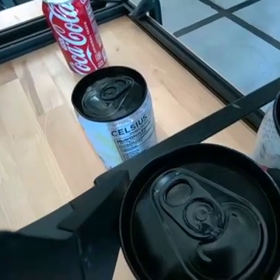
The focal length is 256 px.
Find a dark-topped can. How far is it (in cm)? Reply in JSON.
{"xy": [202, 214], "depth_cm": 8.4}
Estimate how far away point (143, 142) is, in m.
0.198
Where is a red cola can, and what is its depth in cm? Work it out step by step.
Position in the image: (74, 31)
Opposite edges: (55, 40), (97, 26)
Apparent span = sqrt((97 - 55)^2 + (40 - 26)^2) = 44 px
True span ≈ 6.5 cm
Distance from the camera = focal length * true span / apparent span = 256 * 6.5 / 44 = 37.8 cm
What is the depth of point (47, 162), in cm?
33.5
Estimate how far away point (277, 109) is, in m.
0.107
